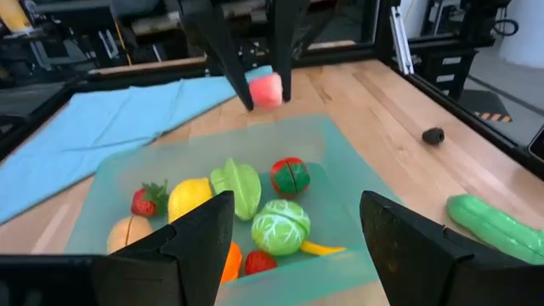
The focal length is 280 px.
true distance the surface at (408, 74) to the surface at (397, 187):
14 inches
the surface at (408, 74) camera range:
22 inches
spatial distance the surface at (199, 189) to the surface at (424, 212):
9 inches
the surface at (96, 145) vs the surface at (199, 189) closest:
the surface at (199, 189)
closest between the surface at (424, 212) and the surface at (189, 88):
the surface at (424, 212)
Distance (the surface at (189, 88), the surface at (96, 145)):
9 inches
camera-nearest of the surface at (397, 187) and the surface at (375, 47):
the surface at (397, 187)
